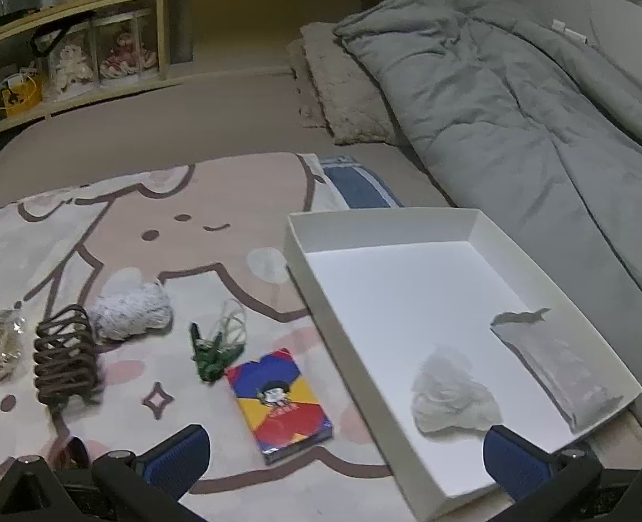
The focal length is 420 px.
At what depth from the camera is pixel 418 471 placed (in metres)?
0.237

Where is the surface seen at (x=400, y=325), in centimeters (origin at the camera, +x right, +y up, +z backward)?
(7.7, -6.2, -39.7)

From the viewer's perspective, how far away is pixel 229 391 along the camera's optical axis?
0.336 m

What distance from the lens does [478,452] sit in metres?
0.286

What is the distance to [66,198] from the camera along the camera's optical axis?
0.549m

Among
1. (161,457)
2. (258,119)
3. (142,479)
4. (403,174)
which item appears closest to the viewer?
(142,479)

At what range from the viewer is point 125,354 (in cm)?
35.5

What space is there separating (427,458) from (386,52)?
70.9 cm

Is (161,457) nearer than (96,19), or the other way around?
(161,457)

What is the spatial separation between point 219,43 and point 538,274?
117.7 cm

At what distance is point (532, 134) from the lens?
582mm

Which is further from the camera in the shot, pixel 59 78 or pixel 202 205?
pixel 59 78

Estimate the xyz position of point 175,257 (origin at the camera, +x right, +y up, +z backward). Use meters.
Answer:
(-0.169, 0.009, -0.465)

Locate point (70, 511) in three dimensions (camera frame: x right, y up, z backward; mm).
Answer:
(-50, -45, -59)

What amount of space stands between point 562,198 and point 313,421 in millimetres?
413

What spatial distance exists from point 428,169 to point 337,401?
48.0 cm

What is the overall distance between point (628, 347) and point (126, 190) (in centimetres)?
67.6

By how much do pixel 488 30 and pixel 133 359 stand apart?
0.911 meters

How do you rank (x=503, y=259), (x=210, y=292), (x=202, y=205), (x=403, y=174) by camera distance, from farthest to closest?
(x=403, y=174) > (x=202, y=205) > (x=503, y=259) > (x=210, y=292)

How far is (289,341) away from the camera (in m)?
0.380

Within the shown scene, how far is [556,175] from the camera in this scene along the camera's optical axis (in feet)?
1.619

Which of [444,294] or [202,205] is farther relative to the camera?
[202,205]

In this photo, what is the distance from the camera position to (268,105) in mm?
910
